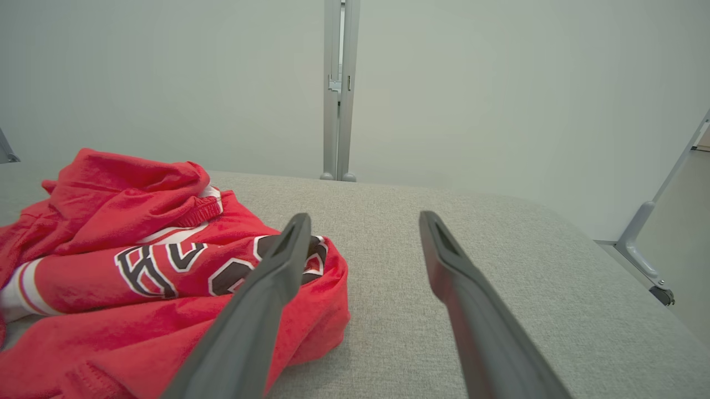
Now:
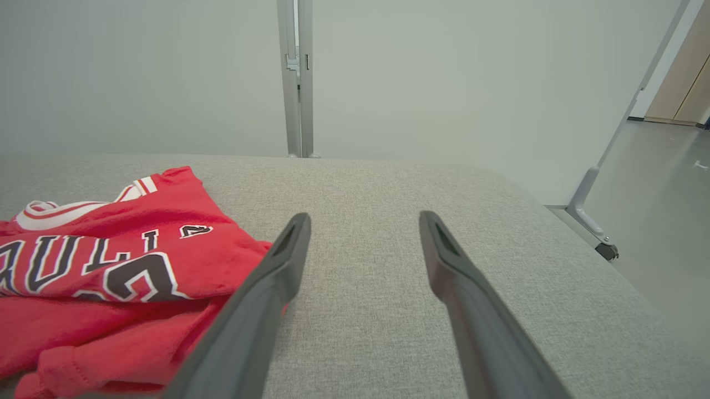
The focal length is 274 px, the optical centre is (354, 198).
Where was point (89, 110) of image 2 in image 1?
[139, 120]
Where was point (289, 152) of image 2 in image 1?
[324, 170]
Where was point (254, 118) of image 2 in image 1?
[292, 135]
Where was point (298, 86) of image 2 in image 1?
[338, 103]
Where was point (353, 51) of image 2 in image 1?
[396, 73]
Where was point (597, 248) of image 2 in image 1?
[651, 290]
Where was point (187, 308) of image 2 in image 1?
hidden
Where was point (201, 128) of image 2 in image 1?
[241, 142]
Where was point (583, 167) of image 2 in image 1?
[636, 201]
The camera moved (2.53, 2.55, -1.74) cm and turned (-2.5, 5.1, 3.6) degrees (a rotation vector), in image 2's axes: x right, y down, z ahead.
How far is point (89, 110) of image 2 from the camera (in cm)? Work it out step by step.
Match in image 1: (139, 120)
Lens distortion: too large to triangulate
Depth by eye ≈ 68.2 cm
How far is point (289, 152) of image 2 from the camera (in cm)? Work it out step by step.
Match in image 1: (324, 170)
Lens distortion: small
Without the rotation = (324, 170) rotated by (2.5, -5.1, -3.6) degrees = (297, 160)
Disparity in x = 297 − 289 = 8 px, too small to triangulate
Depth by eye ≈ 79.6 cm
